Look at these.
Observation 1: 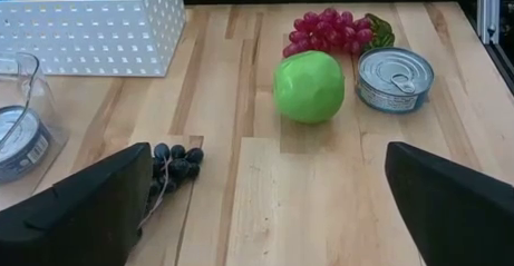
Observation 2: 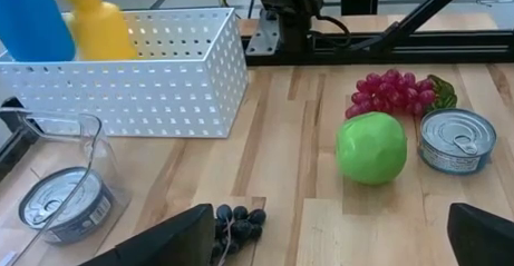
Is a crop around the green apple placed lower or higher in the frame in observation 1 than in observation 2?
Higher
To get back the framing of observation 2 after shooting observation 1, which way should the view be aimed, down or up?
Up
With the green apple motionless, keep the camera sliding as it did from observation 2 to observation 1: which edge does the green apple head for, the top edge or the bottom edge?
The top edge
